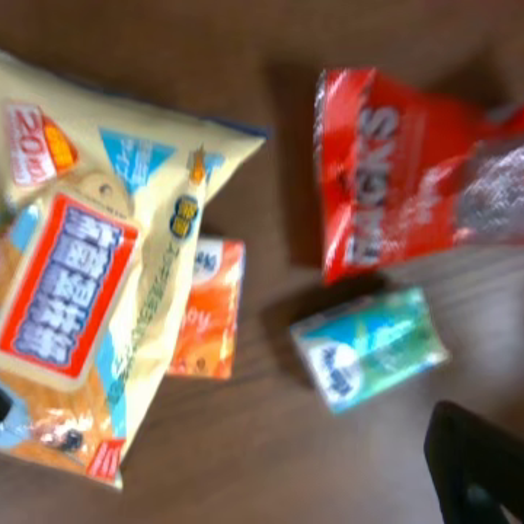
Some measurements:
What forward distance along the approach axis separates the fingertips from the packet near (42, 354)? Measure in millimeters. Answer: The forward offset of the packet near (42, 354) from the gripper's fingertips along the gripper's pointing direction is 116 millimeters.
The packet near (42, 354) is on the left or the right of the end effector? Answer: In the photo, the packet near (42, 354) is found to the left of the gripper.
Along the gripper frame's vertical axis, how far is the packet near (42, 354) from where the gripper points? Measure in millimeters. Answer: The up/down offset of the packet near (42, 354) from the tool axis, in the tool frame, is 69 millimeters down.
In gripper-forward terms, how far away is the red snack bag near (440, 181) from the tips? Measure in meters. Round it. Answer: Moving straight along its axis, the tool tip reaches the level of the red snack bag near (440, 181) after 0.16 meters.
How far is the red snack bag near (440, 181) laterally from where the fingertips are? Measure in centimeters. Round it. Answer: The lateral move that lines the hand up with the red snack bag near (440, 181) is 12 centimeters to the right.
